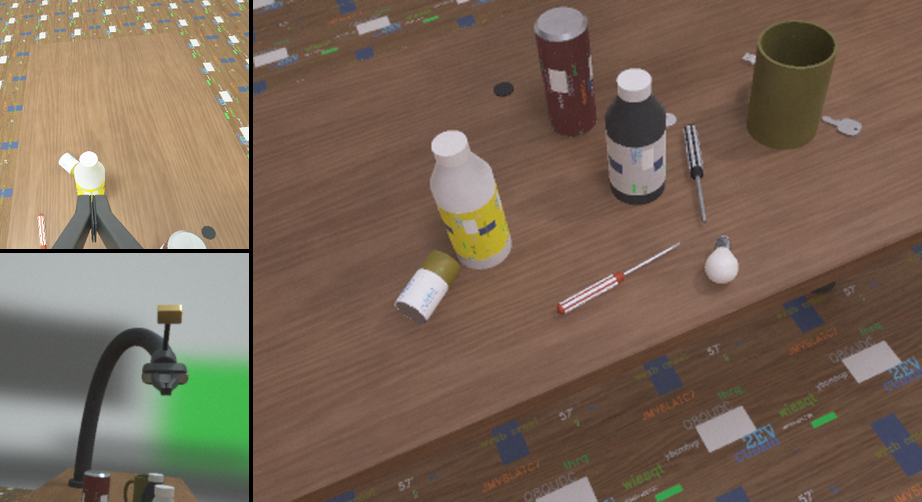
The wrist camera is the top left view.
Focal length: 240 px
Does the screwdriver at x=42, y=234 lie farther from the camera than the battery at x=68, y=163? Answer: No
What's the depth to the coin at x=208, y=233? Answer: 46.9 centimetres
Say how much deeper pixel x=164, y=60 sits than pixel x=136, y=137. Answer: 20.7 centimetres
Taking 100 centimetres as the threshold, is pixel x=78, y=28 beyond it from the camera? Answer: Yes
